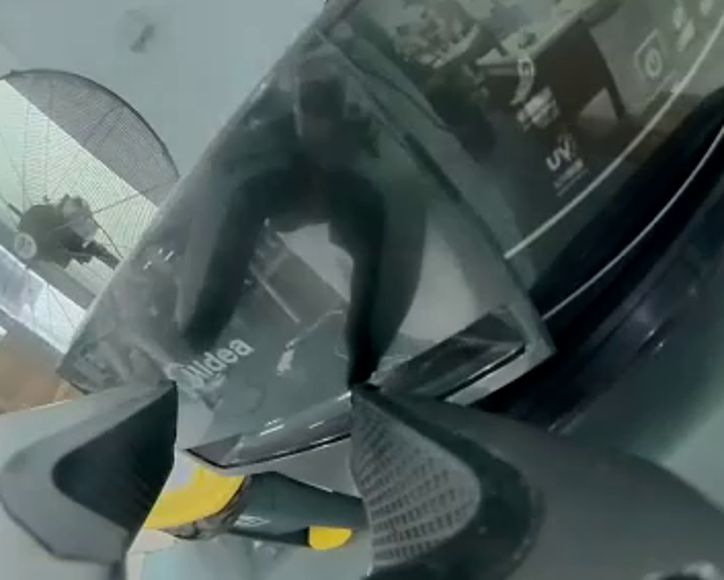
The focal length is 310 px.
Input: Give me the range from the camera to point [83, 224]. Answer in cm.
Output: 52.9 cm
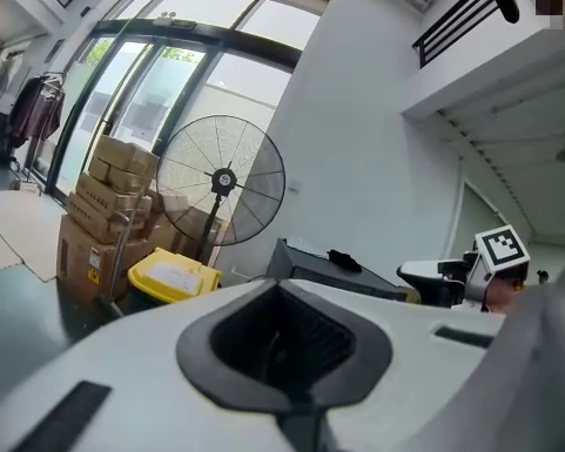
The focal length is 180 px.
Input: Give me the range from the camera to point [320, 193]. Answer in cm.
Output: 143.2 cm
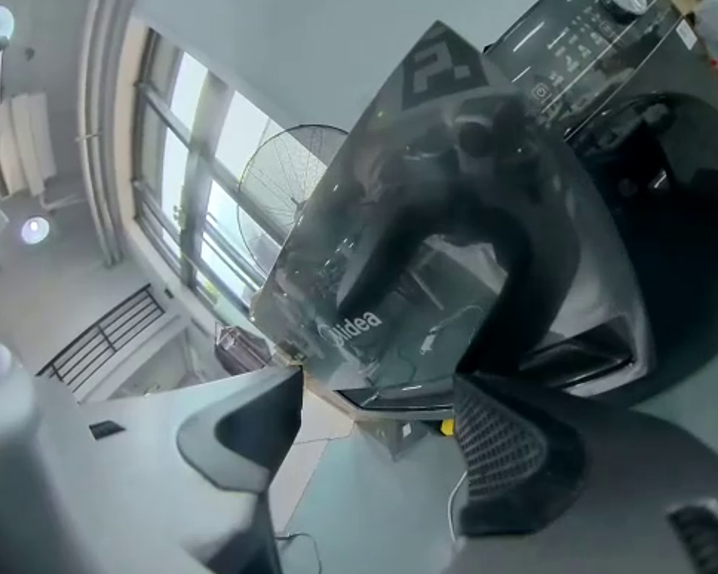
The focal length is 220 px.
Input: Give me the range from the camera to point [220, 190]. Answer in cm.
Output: 202.6 cm
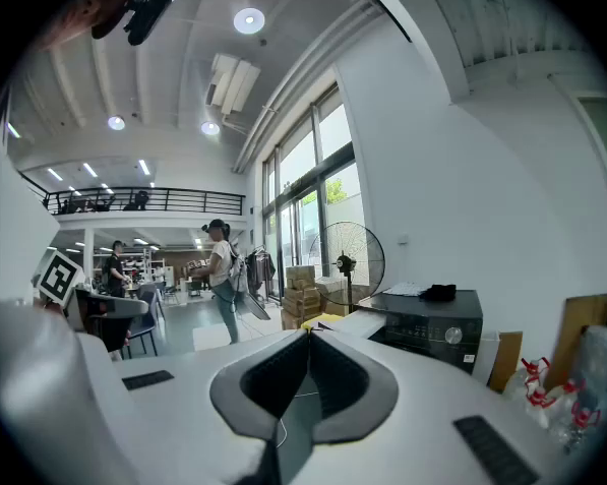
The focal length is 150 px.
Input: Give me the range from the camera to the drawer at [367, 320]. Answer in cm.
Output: 62.0 cm
